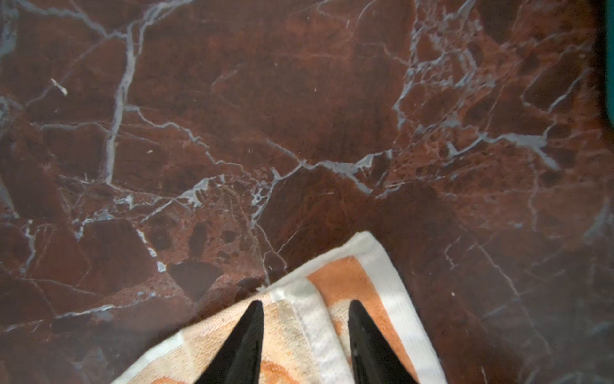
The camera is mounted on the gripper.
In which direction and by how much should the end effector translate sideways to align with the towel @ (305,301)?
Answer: right 1 mm
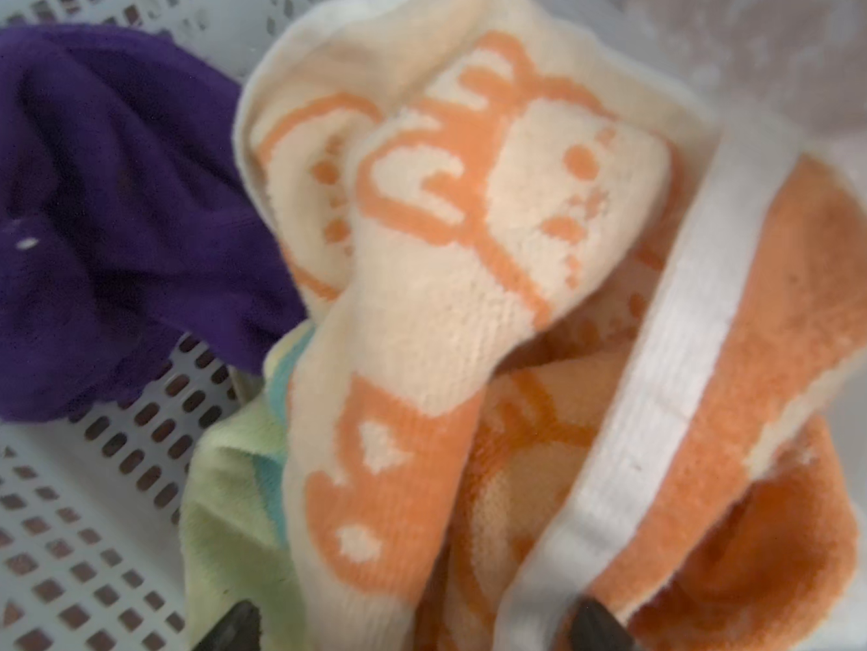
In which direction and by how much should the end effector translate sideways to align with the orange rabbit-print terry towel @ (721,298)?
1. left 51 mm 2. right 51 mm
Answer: 2. right 51 mm
